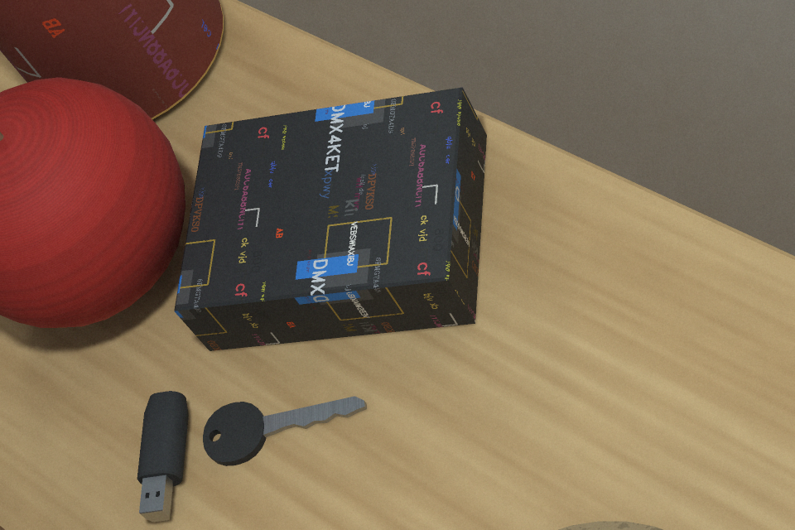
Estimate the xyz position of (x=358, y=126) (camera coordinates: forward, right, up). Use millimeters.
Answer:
(550, -12, 44)

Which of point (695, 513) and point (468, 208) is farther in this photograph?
point (468, 208)

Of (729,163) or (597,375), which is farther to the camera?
(729,163)

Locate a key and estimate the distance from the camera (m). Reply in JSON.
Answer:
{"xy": [255, 427], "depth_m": 0.534}

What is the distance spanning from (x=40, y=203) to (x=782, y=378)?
0.23 m

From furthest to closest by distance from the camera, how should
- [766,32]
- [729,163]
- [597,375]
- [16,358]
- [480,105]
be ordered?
[480,105], [729,163], [766,32], [16,358], [597,375]

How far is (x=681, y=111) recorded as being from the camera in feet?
2.76

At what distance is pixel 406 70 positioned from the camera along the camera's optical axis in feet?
3.40

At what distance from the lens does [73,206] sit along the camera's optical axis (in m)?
0.53

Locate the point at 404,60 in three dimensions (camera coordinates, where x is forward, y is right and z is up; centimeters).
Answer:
(102.6, 0.4, 12.1)

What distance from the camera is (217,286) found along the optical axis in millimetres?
536

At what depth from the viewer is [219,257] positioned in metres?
0.54

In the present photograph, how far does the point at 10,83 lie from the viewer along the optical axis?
25.88 inches

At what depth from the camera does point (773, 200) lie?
85.6 centimetres

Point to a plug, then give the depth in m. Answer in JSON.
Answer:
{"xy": [161, 453], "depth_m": 0.532}

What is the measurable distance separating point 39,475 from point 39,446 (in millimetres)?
11

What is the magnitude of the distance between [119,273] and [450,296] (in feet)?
0.34

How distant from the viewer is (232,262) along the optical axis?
1.767 ft

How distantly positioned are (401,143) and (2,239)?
0.13 m
